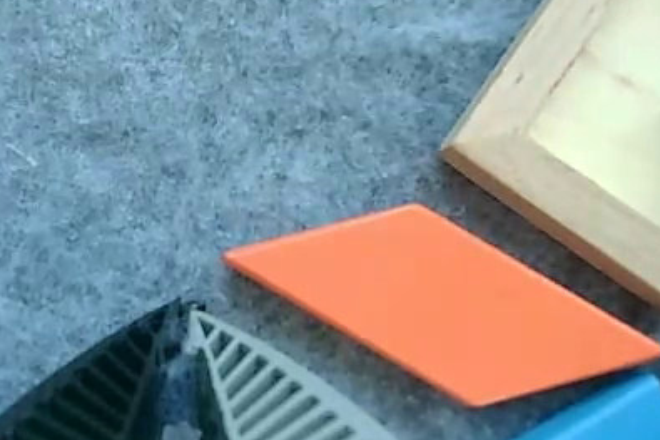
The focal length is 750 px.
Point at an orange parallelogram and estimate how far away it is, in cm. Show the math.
Pixel: (400, 278)
Edge pixels: (406, 369), (481, 241)
Size in pixels = sqrt((481 - 406)^2 + (369 - 241)^2) = 148 px
True size ≈ 2.4 cm
Distance from the camera = focal length * true size / size in pixels = 750 * 2.4 / 148 = 12.2 cm
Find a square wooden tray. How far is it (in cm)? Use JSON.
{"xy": [578, 133], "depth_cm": 13.2}
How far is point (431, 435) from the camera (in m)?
0.13
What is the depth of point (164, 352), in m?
0.12
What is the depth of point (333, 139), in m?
0.14
